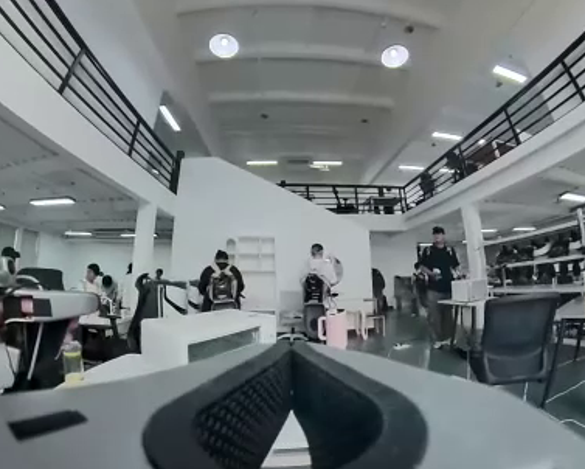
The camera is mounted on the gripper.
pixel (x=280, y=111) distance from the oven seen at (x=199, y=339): 7.19 m
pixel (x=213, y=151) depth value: 7.16 m
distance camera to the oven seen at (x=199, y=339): 0.60 m
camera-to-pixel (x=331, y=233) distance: 4.64 m
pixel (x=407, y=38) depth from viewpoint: 3.98 m
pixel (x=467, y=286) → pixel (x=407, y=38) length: 5.27 m
